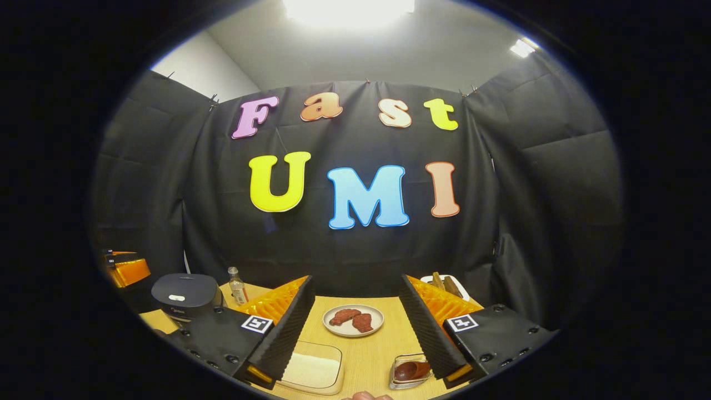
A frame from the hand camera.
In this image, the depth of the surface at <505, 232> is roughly 27 in.
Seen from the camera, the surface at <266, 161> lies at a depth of 30 in.
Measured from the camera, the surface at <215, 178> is 29 in away.
